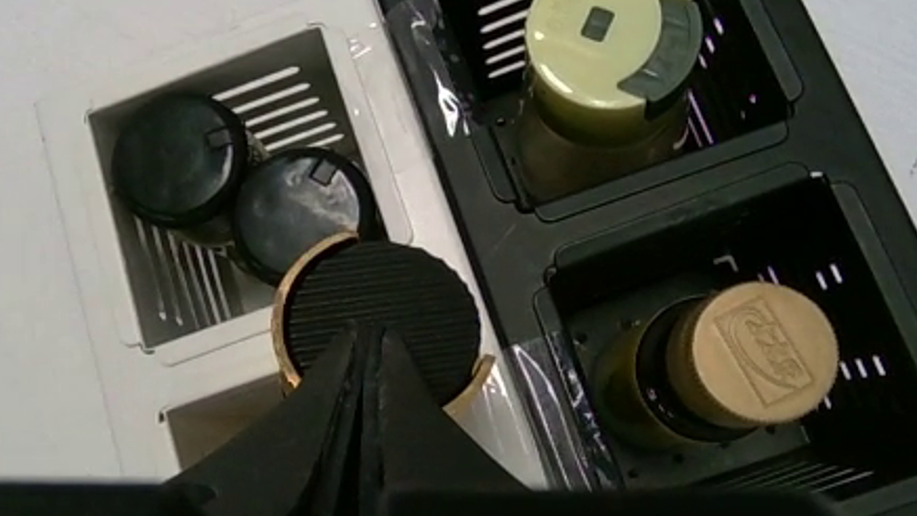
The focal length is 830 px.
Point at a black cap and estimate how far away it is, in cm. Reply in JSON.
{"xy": [305, 198], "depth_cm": 22.6}
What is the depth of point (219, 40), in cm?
24.1
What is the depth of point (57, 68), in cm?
39.8
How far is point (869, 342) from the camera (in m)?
0.215
